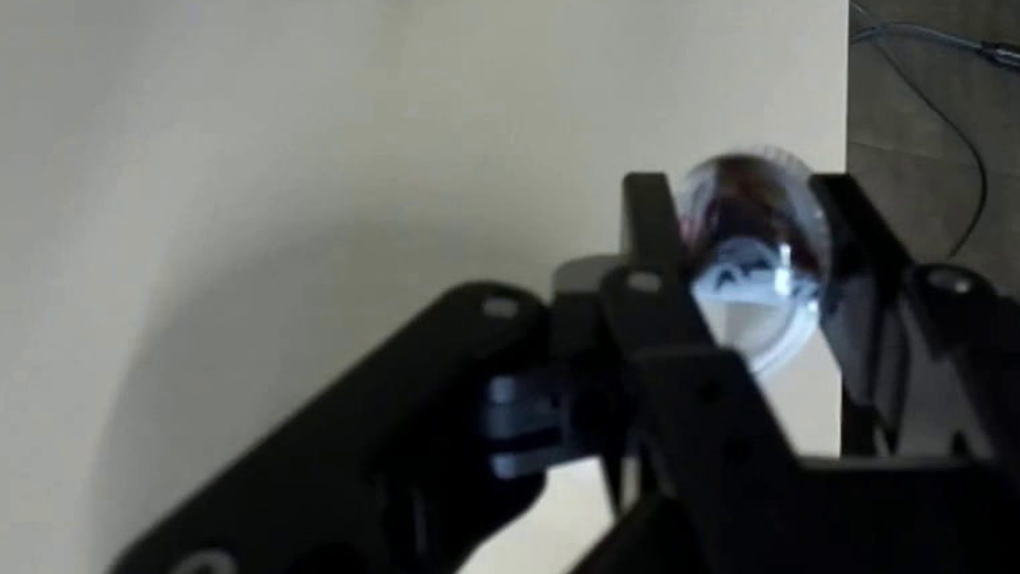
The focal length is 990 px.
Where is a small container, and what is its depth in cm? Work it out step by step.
Pixel: (755, 229)
Endpoints: (741, 152), (779, 367)
Apparent size = √((779 - 741)² + (367 - 152)²) = 218 px
Physical size ≈ 3.6 cm
Distance = focal length × physical size / apparent size = 990 × 3.6 / 218 = 16.3 cm
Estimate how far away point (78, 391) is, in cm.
27.1
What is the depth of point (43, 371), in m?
0.271
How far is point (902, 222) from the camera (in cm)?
134.8
